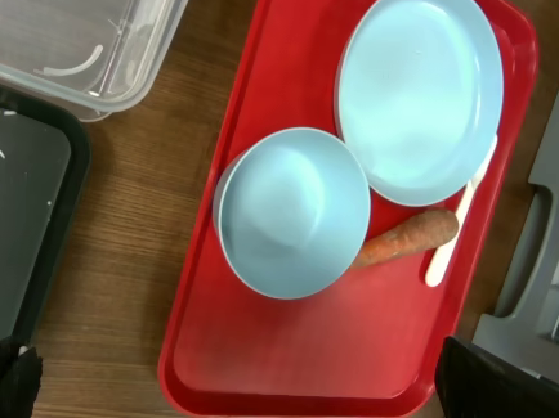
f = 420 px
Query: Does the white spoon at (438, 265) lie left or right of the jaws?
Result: right
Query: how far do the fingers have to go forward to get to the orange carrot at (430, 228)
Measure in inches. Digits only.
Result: 9.8
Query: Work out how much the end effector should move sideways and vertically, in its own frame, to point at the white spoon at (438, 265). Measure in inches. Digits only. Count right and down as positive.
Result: [+7.7, +6.0]
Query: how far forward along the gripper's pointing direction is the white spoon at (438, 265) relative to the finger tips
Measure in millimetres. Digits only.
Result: 270
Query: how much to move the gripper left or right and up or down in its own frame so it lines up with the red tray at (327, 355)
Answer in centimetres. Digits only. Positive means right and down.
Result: [+8.2, +21.3]
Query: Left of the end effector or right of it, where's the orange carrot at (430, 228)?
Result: right
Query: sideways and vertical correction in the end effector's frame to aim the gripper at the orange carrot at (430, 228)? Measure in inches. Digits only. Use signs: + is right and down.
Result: [+6.6, +3.9]
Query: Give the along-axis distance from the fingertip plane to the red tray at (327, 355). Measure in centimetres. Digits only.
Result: 21.2
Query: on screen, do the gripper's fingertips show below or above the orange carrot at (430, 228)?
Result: below
